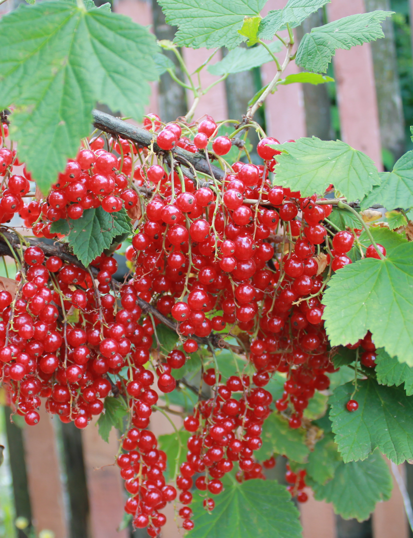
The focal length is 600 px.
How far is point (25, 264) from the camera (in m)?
0.296
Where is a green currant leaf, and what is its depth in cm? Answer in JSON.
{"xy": [325, 167], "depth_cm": 27.9}
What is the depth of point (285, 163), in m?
0.272
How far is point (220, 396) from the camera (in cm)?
32.1
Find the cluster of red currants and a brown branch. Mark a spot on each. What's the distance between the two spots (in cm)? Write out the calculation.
Cluster of red currants: at (81, 187), depth ≈ 27.5 cm
Brown branch: at (147, 141), depth ≈ 28.6 cm
Difference across the image ≈ 3.7 cm
Depth difference = 28.6 - 27.5 = 1.1 cm
Total distance = sqrt(difference across the image^2 + depth difference^2) = sqrt(3.7^2 + 1.1^2) = 3.9 cm
